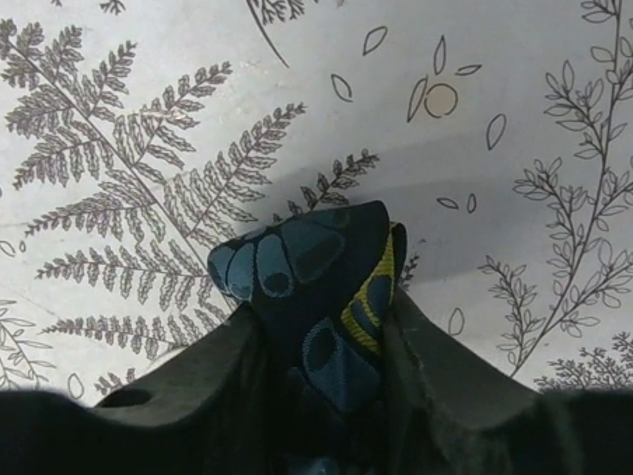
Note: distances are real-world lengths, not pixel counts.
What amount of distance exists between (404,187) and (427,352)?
0.06m

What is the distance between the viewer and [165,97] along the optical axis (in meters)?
0.13

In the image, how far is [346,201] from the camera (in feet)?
0.47

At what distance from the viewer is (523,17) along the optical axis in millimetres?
119

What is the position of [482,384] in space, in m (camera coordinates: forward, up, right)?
(0.079, -0.019, 0.021)

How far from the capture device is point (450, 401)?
7.2 cm

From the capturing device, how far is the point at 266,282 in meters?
0.12

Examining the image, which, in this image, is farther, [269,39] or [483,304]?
[483,304]

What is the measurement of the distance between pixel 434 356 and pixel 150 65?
86mm

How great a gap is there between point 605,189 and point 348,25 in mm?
69

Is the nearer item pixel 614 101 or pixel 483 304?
pixel 614 101

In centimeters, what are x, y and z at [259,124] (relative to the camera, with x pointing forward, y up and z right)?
(13.5, 2.5, -1.3)

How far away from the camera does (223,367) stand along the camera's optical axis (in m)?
0.09

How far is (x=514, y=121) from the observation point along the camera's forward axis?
5.10 inches

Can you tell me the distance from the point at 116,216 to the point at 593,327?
0.402 feet

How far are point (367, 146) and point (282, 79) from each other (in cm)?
2.4

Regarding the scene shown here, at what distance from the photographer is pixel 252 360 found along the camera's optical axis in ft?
0.29

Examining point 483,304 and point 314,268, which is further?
point 483,304

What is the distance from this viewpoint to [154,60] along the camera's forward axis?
130mm

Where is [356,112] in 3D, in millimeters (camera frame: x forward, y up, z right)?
(132, 27, 9)

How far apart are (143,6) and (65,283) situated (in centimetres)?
7.6
